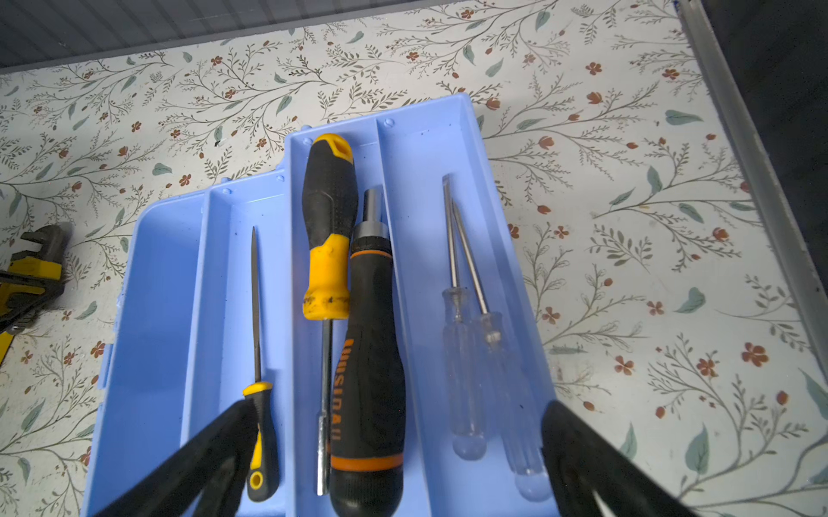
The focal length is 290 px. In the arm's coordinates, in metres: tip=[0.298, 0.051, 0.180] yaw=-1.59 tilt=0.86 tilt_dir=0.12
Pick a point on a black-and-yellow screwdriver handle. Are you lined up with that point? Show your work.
Black-and-yellow screwdriver handle: pixel (263, 478)
Where the gripper would land if it went straight down: (409, 406)
Error right in the image: about -0.091 m
Error up in the image: about -0.040 m
Image right, in the arm's axes = (cos(yaw), sin(yaw)) = (cos(-1.59), sin(-1.59)) = (-0.019, -1.000)
Image up, in the arm's axes = (-sin(yaw), cos(yaw)) = (1.000, -0.019)
Move = error right * image right + error up * image up = -0.091 * (-0.019, -1.000) + (-0.040) * (1.000, -0.019) = (-0.038, 0.092) m
Target = tip + move = (0.298, 0.051) + (-0.038, 0.092) = (0.260, 0.143) m
Distance to move = sqrt((-0.038)^2 + 0.092^2) = 0.100 m
Lined up (within 0.02 m)? 0.100 >= 0.02, so no
